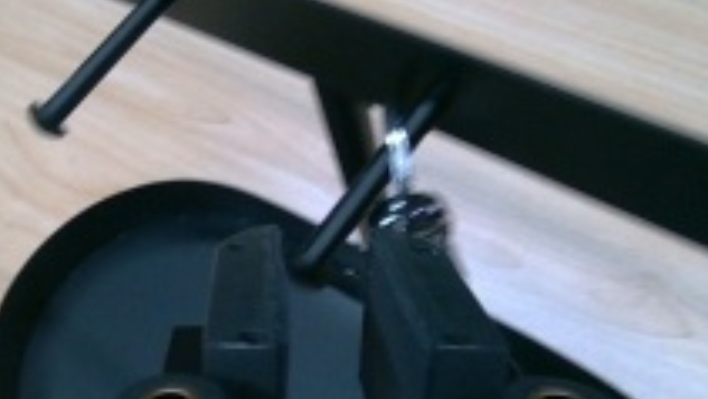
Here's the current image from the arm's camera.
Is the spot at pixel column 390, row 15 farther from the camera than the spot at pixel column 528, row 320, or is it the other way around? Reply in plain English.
Comparing how far the spot at pixel column 390, row 15 and the spot at pixel column 528, row 320 are from the camera, the farther is the spot at pixel column 390, row 15.

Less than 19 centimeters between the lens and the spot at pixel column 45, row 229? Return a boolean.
false

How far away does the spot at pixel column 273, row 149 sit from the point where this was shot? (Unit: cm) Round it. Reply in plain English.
The camera sees the spot at pixel column 273, row 149 at a depth of 36 centimeters.

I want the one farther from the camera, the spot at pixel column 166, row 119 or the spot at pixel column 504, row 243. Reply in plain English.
Comparing the spot at pixel column 166, row 119 with the spot at pixel column 504, row 243, the object at greater depth is the spot at pixel column 166, row 119.

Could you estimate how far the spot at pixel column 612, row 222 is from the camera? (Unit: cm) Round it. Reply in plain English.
The estimated depth of the spot at pixel column 612, row 222 from the camera is 32 centimeters.

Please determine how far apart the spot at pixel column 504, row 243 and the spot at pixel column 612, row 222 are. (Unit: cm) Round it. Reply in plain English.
The spot at pixel column 612, row 222 lies at a distance from the spot at pixel column 504, row 243 of about 4 centimeters.

